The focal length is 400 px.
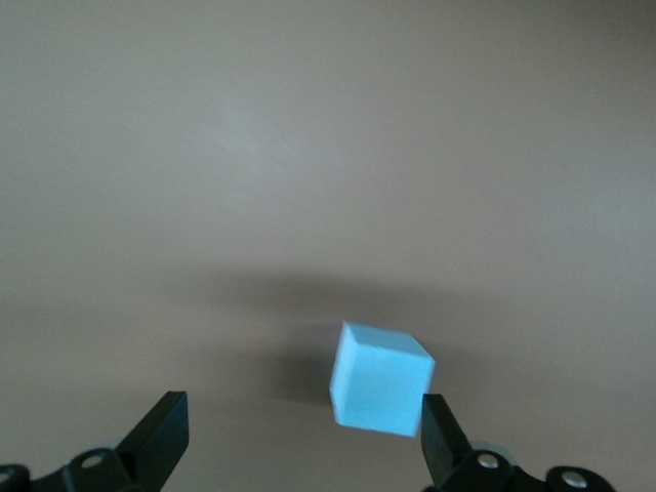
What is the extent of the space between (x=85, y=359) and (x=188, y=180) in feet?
0.554

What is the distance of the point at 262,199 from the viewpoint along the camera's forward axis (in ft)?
1.053

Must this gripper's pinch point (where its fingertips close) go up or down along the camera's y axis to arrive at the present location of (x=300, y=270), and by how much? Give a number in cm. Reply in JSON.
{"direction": "up", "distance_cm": 4.6}

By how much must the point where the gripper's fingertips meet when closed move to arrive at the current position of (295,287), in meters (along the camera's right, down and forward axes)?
(-0.019, -0.031, 0.167)

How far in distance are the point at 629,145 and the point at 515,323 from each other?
18.2 cm

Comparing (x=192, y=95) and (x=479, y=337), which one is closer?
(x=192, y=95)

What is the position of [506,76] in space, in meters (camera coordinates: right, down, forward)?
(0.145, -0.143, 0.325)

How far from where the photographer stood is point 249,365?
33.5 centimetres

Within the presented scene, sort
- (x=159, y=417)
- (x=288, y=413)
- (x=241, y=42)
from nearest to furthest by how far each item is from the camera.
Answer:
(x=159, y=417) → (x=241, y=42) → (x=288, y=413)

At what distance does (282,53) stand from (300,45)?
0.016m

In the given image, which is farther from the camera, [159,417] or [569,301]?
[569,301]

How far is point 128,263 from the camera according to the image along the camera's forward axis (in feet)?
1.040

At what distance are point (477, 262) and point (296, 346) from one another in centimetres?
17.0

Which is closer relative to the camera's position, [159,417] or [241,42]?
[159,417]

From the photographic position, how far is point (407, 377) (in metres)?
0.268

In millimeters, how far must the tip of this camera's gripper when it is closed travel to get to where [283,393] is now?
188

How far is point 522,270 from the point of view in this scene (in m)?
0.344

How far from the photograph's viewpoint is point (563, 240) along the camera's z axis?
34.4cm

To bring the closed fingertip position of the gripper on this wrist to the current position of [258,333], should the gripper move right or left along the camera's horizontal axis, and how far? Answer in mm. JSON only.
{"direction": "left", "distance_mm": 50}

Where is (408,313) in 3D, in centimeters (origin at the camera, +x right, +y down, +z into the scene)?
(6.6, 5.4, 34.2)

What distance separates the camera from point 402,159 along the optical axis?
32.7 centimetres

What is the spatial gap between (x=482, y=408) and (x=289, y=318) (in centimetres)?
19.2

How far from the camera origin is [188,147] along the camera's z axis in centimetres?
31.1

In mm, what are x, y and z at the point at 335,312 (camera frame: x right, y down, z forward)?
(4, 52, 336)

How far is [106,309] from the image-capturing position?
319mm

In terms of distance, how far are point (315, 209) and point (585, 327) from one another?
10.42 inches

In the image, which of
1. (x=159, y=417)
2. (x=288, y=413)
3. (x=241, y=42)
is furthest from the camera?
(x=288, y=413)
